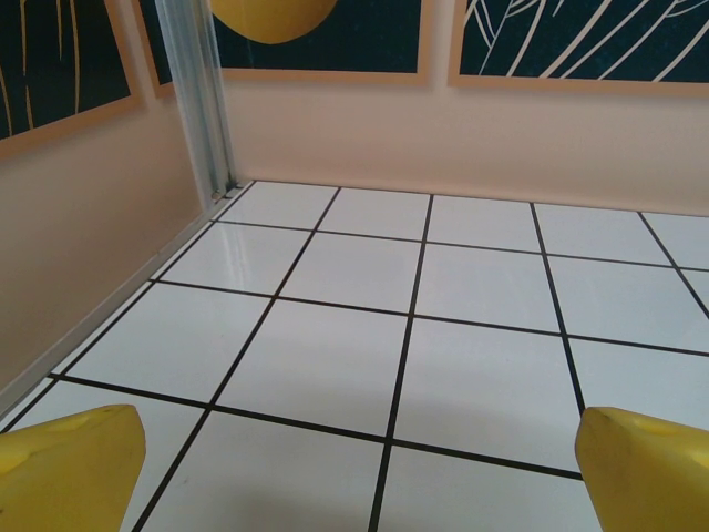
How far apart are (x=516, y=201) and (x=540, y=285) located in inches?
7.29

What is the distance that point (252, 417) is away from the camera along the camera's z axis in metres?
0.234

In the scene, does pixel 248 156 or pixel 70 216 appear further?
pixel 248 156

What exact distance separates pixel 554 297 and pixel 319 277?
174 mm

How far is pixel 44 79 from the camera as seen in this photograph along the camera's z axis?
1.046 ft

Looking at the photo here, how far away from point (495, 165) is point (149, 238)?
36.6 centimetres

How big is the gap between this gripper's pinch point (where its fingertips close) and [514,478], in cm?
14.7

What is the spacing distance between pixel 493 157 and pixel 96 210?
38.6 centimetres

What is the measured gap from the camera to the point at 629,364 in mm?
260

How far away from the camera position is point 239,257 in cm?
36.7

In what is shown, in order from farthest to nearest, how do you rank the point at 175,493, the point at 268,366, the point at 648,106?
the point at 648,106 > the point at 268,366 > the point at 175,493

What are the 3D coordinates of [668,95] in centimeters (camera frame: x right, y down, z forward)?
(29.0, -15.8, 39.8)

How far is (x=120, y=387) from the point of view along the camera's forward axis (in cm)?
25.2

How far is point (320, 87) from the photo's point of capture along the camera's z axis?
46.8 cm

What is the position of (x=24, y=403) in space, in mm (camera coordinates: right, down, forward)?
(-184, 76, 243)

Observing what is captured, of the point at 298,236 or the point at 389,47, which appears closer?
the point at 298,236

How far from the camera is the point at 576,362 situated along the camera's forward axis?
0.862 feet

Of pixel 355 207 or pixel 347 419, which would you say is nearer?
pixel 347 419

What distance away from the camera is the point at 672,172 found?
0.429 meters

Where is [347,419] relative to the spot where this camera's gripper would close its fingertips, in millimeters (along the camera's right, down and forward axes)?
(-4, 46, 139)

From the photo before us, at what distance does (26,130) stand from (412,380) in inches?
12.47

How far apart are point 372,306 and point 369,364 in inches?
2.18

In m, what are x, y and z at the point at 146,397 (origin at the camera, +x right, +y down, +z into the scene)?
(-0.116, 0.073, 0.247)

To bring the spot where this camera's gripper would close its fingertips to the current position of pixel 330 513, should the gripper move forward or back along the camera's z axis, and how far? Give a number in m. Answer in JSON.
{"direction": "forward", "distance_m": 0.098}

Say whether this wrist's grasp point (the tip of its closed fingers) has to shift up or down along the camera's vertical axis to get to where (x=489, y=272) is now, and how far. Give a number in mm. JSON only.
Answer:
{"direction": "up", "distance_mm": 31}

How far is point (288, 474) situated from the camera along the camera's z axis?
0.679 ft

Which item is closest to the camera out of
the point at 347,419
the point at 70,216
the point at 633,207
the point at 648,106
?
the point at 347,419
